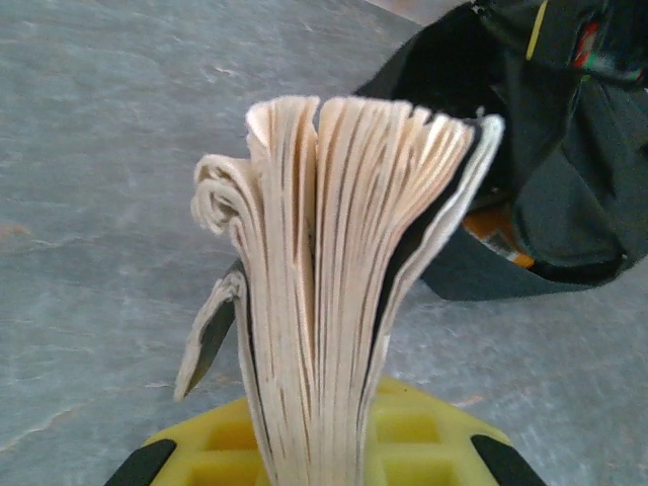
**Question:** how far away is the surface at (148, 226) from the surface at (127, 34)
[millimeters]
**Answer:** 205 mm

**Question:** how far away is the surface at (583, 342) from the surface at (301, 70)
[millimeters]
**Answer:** 440 mm

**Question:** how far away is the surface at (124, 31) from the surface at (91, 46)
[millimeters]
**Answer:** 36 mm

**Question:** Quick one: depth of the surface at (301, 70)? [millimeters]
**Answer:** 447 mm

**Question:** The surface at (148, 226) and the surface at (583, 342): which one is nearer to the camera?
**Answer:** the surface at (148, 226)

